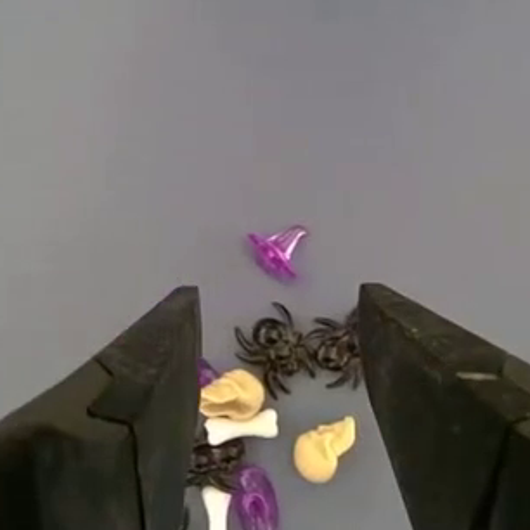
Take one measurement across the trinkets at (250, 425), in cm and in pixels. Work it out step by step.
True size ≈ 2.4 cm
Edges: (207, 431), (276, 422)
Apparent size = √((276 - 207)² + (431 - 422)²) = 70 px
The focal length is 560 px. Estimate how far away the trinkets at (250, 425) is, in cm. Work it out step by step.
Distance from the camera = focal length × true size / apparent size = 560 × 2.4 / 70 = 19.2 cm
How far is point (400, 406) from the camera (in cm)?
8.5
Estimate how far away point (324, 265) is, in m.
0.213
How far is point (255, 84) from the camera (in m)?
0.239
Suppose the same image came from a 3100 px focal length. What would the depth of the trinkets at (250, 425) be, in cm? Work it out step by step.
Distance from the camera = focal length × true size / apparent size = 3100 × 2.4 / 70 = 106.3 cm
